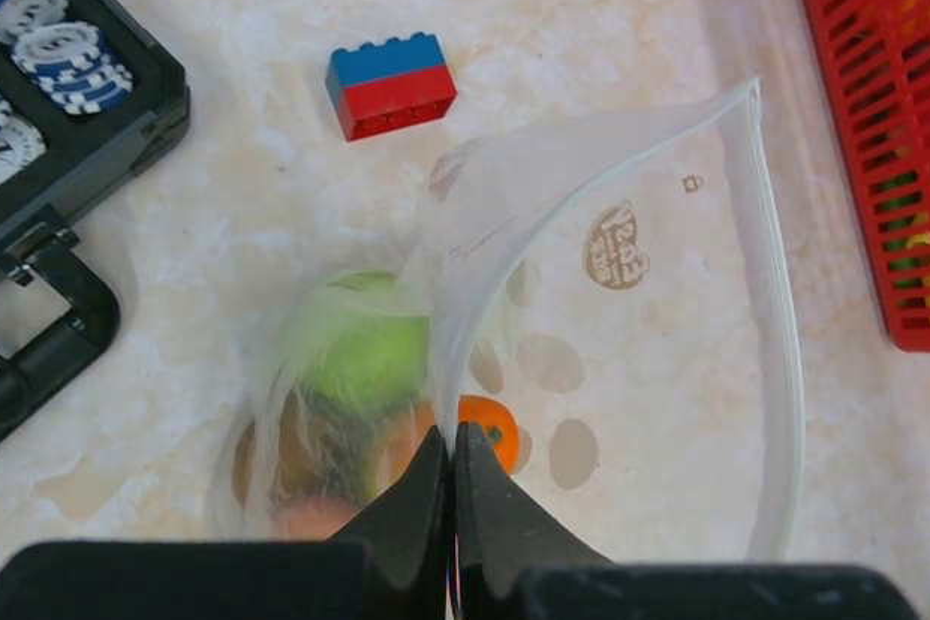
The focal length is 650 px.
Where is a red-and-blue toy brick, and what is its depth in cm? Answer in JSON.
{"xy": [391, 84], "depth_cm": 36.0}
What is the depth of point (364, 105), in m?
0.355
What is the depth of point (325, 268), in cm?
37.2
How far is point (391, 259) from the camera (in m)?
0.384
